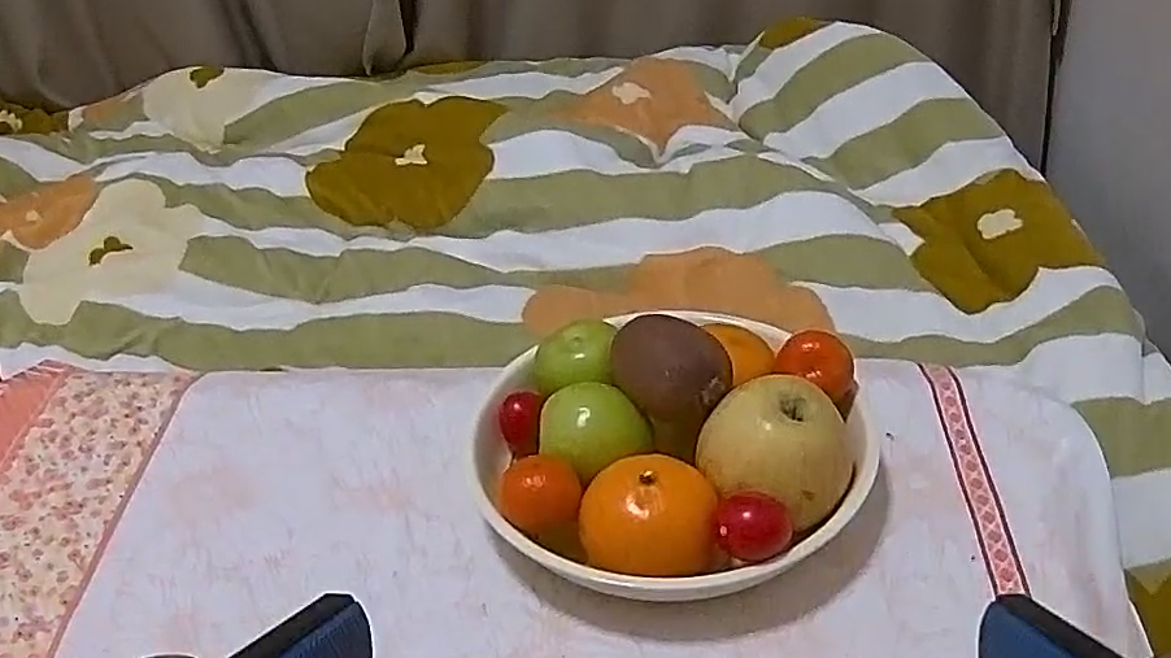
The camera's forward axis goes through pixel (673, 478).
Relative to the camera, what is the 3D location of the brown kiwi? Give three values in cm along the axes x right, y down, z forward. 0.2, -0.8, 44.4
so where's the big yellowish apple relative to the camera? x, y, z please, in cm, axes x right, y down, z forward. 4.6, 3.2, 41.5
